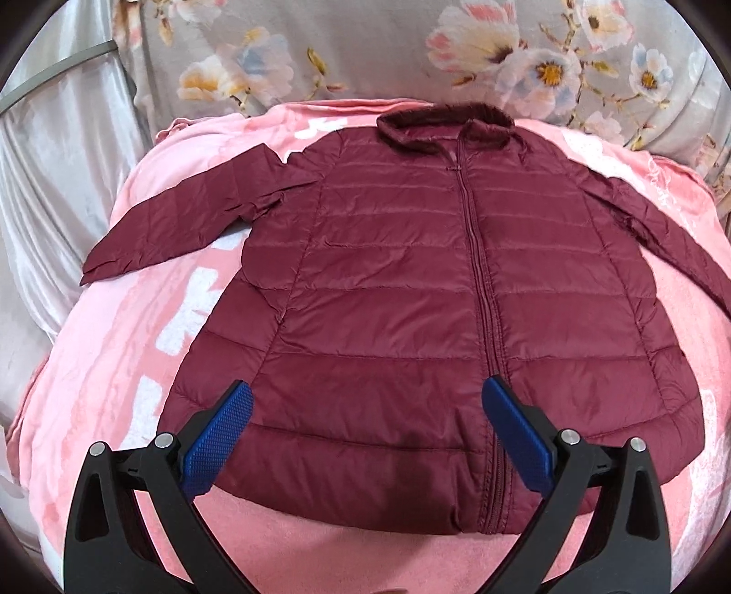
Q1. Hey, which is nearer the camera, pixel (420,510) or pixel (256,412)?
A1. Pixel (420,510)

Q2. I want to know how far pixel (420,510) is from pixel (496,396). No need to be exact. Don't use digits.
A2. Ninety-four millimetres

Q3. At what distance from the camera does pixel (496,396) appear? No need to be exact. Don't use digits.
A3. Ninety-five millimetres

